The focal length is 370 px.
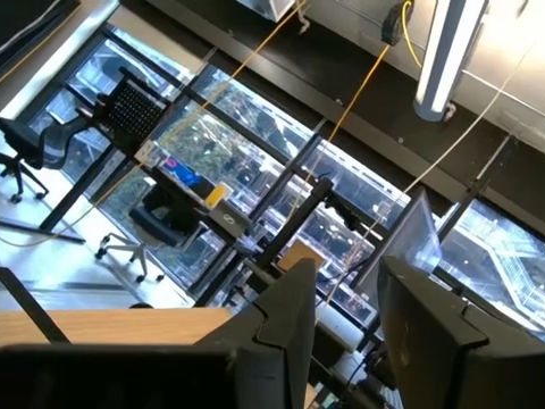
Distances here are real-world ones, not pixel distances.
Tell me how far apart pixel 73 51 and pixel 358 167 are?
2.690 meters

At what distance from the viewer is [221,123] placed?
322.6cm

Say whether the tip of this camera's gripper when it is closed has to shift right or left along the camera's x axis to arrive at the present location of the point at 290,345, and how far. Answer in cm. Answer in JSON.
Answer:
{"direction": "left", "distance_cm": 1.8}

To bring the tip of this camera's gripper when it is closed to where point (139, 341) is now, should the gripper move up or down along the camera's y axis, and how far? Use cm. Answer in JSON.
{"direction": "down", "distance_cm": 10.0}

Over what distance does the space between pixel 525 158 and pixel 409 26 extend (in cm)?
124.8

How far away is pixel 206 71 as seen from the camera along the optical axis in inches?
129.52

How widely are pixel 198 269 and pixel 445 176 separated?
202.1cm

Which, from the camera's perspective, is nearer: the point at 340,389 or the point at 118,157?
the point at 340,389

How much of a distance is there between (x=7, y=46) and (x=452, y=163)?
11.397 feet

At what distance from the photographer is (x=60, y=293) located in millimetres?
1878

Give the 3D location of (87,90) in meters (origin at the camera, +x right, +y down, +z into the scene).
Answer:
(-1.623, -1.011, 3.416)

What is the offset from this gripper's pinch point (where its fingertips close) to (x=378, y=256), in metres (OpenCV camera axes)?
(0.266, 0.119, 0.858)

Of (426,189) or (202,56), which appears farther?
(202,56)

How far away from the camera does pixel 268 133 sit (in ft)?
10.211

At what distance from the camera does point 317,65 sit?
2.995m

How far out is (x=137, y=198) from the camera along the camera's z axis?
2984 mm

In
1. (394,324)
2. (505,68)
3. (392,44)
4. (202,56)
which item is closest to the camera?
(394,324)

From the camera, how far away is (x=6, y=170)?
101.40 inches

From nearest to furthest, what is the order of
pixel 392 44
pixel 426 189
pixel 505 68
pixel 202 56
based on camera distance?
pixel 505 68
pixel 392 44
pixel 426 189
pixel 202 56

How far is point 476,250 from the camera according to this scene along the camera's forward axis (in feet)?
8.483

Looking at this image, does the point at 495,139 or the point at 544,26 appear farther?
the point at 495,139

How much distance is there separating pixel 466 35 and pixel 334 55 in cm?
157.1

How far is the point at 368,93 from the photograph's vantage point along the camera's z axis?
285.3 centimetres

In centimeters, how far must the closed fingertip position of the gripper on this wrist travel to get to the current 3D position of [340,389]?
95.7

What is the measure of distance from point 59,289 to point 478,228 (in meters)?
2.675

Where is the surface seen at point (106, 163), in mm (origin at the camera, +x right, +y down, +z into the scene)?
(-1019, -255, 2371)

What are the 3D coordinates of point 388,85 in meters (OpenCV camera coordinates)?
(0.919, -0.936, 2.824)
